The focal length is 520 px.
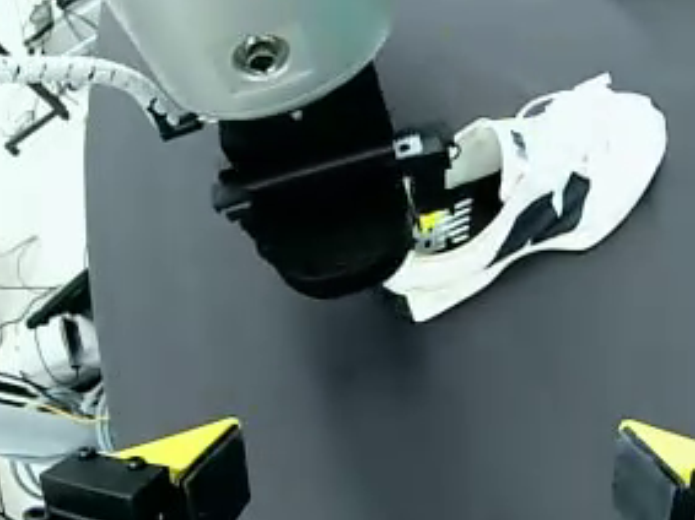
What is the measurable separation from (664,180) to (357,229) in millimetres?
347

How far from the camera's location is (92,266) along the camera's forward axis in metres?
0.546

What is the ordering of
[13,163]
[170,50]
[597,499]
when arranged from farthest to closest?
[13,163]
[597,499]
[170,50]

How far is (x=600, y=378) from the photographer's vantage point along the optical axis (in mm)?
368

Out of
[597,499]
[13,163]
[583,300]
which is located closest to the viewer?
[597,499]

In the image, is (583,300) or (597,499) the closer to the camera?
(597,499)

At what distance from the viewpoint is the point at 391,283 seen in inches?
14.71

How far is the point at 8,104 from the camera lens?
2054 mm

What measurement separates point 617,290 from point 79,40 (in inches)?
79.84

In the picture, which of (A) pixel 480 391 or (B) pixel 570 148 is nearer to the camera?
(B) pixel 570 148

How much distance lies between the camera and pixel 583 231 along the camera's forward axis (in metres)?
0.389

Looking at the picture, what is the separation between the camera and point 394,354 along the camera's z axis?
423mm

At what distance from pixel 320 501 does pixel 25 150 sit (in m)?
2.120

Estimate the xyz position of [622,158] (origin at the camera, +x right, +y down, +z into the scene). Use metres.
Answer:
(0.221, -0.083, 0.370)

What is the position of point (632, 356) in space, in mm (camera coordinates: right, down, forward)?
(227, 81, 366)

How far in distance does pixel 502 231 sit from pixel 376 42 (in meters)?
0.222

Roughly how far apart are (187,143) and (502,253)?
1.246 feet

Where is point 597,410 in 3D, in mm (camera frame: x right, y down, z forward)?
(194, 122, 361)

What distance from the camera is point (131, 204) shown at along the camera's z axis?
1.830ft

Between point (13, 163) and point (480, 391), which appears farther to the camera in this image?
point (13, 163)

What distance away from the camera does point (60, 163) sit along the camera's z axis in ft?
5.809

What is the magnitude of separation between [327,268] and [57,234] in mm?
1783

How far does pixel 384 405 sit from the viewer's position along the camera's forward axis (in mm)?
410
